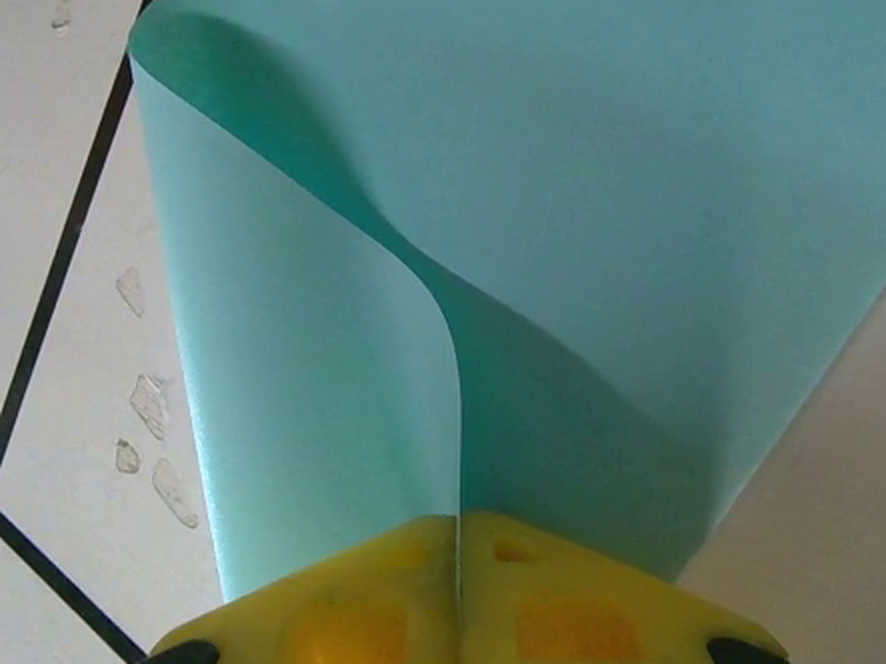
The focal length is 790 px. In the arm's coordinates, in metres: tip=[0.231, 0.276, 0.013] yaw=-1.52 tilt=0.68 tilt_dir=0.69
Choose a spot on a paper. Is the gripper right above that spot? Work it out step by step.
Paper: at (601, 79)
Going straight down, the gripper lands at: (467, 550)
Error right in the image ≈ 0.019 m
Error up in the image ≈ 0.055 m
Image right, in the arm's axes = (cos(yaw), sin(yaw)) = (cos(-1.52), sin(-1.52)) = (0.051, -0.999)
Image up, in the arm's axes = (-sin(yaw), cos(yaw)) = (0.999, 0.051)
Move = error right · image right + error up · image up = 0.019 · (0.051, -0.999) + 0.055 · (0.999, 0.051) = (0.056, -0.016) m
New position = tip + move = (0.231, 0.276) + (0.056, -0.016) = (0.287, 0.260) m
Distance to move = √(0.056² + (-0.016)²) = 0.058 m
Lined up (within 0.02 m)? 0.058 ≥ 0.02, so no
